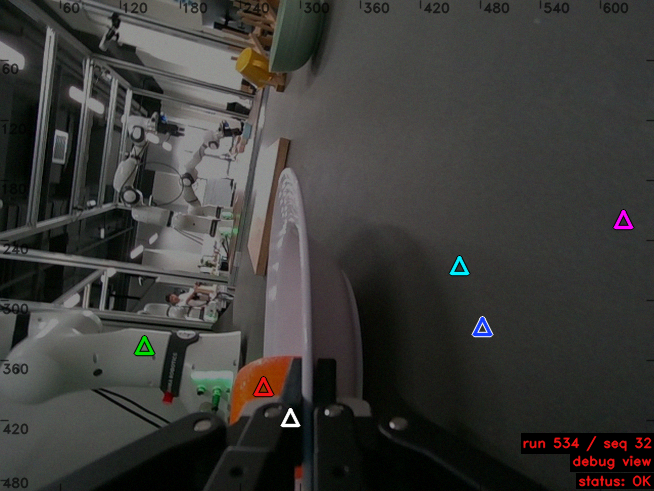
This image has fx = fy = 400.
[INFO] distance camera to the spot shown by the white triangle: 4.7 inches
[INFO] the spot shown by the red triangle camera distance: 6.9 inches
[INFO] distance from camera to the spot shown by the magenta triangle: 3.5 inches
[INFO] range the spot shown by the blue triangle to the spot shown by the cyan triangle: 1.0 inches
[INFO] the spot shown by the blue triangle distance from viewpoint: 5.1 inches
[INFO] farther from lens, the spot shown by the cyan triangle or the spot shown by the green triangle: the spot shown by the green triangle
